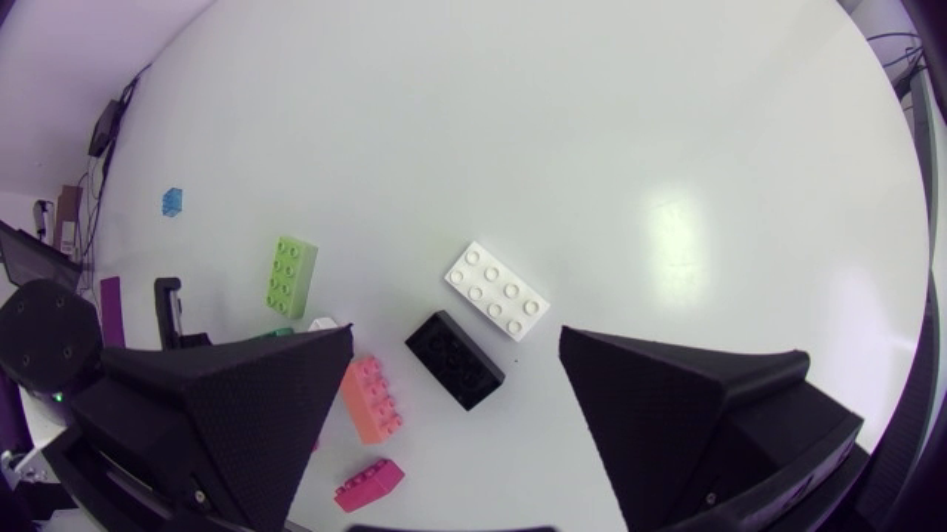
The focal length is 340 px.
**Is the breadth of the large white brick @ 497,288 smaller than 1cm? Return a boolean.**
false

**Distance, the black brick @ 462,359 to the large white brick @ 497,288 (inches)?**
2.0

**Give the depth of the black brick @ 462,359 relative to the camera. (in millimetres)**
207

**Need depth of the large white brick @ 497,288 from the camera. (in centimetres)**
20.7

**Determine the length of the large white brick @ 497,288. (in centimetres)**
6.3

